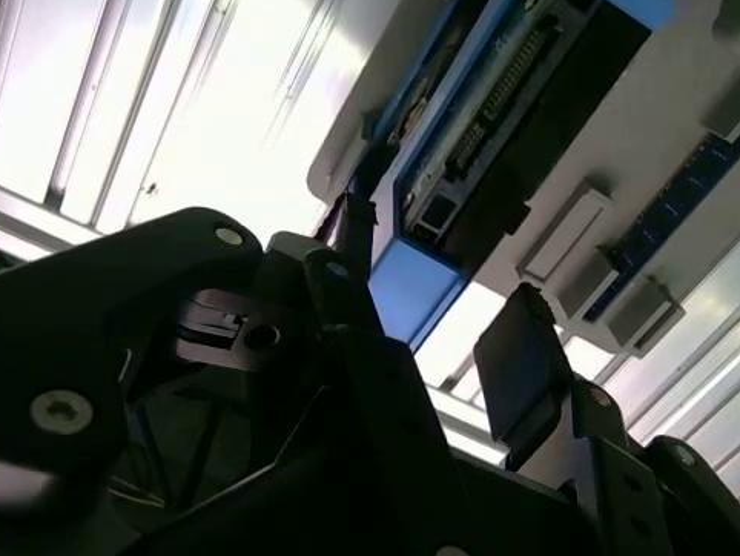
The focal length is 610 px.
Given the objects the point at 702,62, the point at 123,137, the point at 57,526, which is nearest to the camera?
the point at 57,526

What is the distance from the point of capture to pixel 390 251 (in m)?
0.149

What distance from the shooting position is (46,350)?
73 mm

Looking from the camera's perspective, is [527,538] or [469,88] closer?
[527,538]

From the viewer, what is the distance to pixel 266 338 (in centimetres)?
10.8

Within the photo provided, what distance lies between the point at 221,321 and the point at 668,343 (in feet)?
1.056

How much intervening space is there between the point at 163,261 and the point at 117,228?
250mm

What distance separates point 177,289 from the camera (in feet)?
0.308

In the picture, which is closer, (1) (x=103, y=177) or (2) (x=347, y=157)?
(2) (x=347, y=157)

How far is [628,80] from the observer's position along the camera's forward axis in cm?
27.4

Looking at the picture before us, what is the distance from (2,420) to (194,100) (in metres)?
0.252

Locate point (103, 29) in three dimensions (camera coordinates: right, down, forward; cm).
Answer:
(-11.7, -10.9, 27.7)

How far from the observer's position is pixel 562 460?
0.105 metres

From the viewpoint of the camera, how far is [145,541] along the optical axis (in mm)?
63

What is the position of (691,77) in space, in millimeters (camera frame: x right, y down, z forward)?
(146, -91, 273)

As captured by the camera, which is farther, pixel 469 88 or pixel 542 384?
pixel 469 88

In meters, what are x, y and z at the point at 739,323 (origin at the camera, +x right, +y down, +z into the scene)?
(0.216, 0.026, 0.344)

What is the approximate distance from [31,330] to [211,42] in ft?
0.771

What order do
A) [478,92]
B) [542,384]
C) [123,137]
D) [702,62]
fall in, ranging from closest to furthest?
[542,384]
[478,92]
[702,62]
[123,137]

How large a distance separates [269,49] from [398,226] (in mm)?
163

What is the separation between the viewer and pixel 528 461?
11.9cm

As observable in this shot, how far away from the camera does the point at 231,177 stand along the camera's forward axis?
309 mm

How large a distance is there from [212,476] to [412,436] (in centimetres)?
154.4
